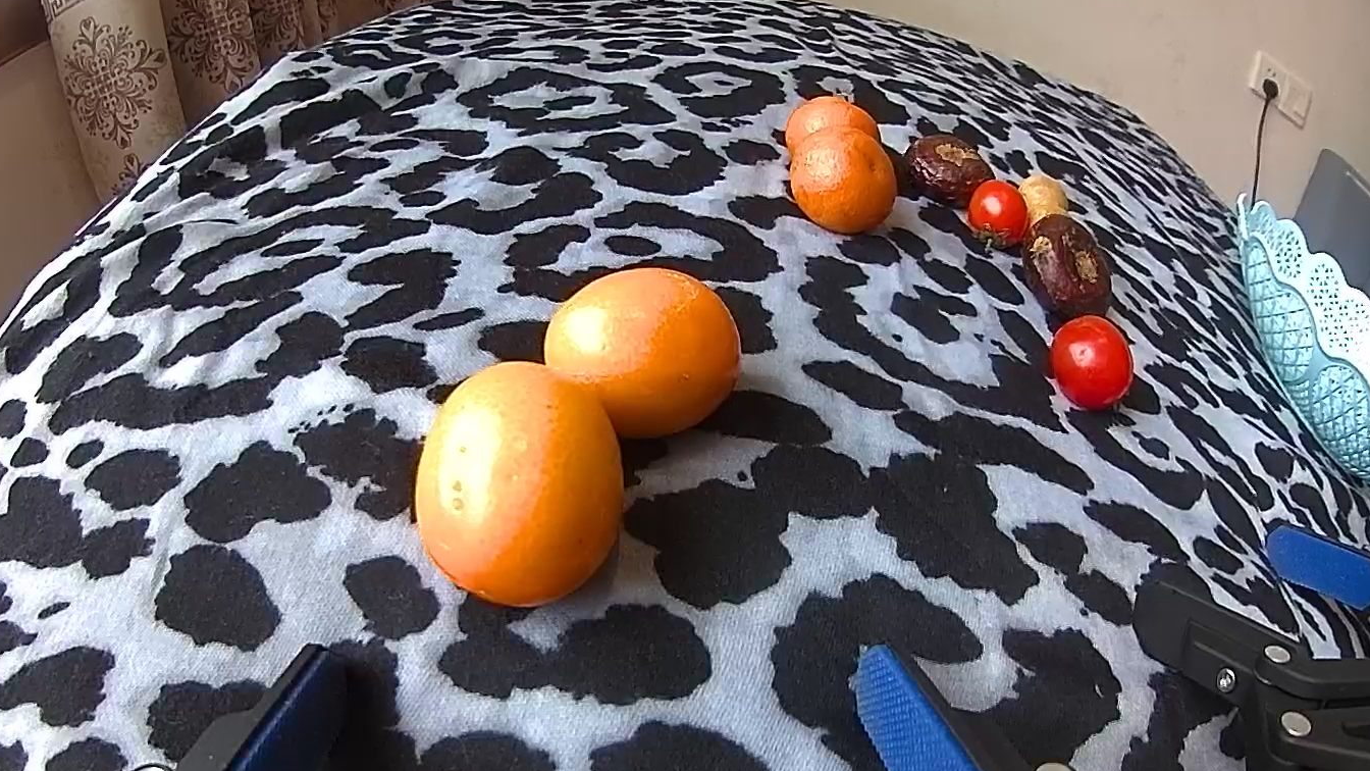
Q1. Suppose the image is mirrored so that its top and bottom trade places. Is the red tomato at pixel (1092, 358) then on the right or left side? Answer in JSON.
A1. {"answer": "right"}

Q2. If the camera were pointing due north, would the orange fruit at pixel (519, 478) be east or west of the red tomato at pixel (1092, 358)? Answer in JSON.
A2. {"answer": "west"}

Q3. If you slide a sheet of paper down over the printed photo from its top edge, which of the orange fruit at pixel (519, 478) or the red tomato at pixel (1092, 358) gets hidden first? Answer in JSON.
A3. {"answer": "the red tomato"}

